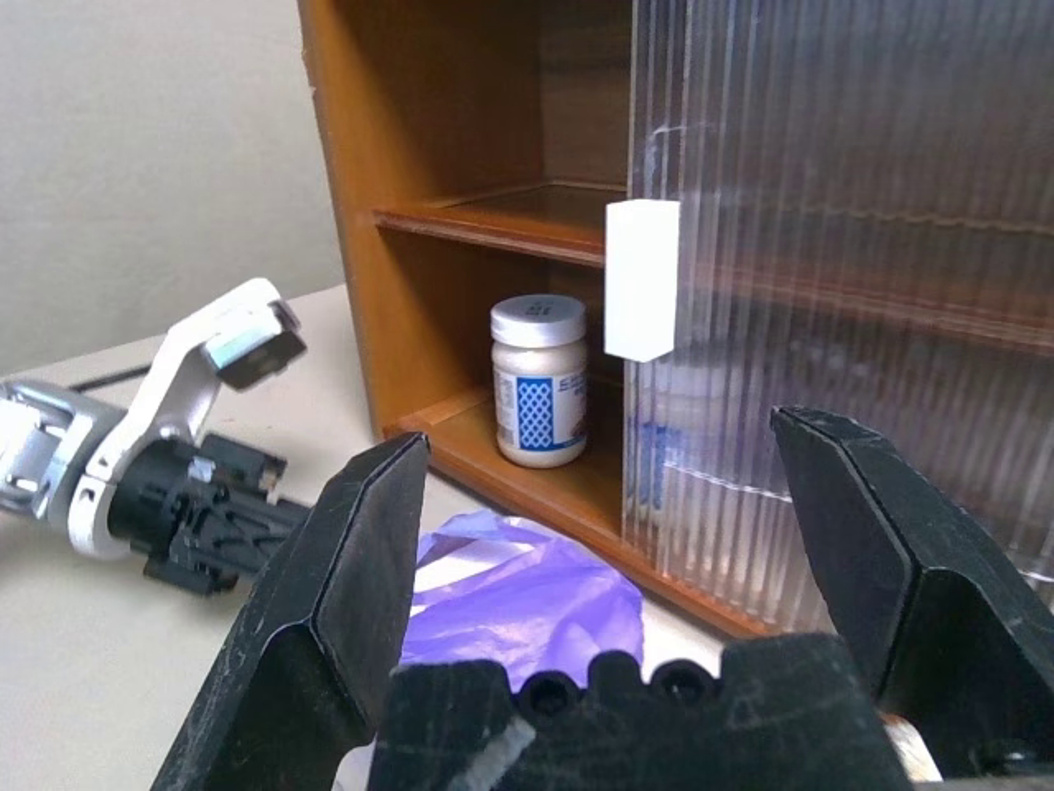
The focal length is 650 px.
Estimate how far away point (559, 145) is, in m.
0.454
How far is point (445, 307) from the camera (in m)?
0.438
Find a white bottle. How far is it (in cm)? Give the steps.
Position in the image: (536, 328)
Opposite edges: (536, 295), (544, 466)
Span in pixels = √((544 - 536)² + (466 - 295)²) = 171 px
True span ≈ 9.8 cm
Distance from the camera = focal length × true span / span in pixels = 650 × 9.8 / 171 = 37.3 cm
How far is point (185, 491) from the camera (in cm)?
27.0
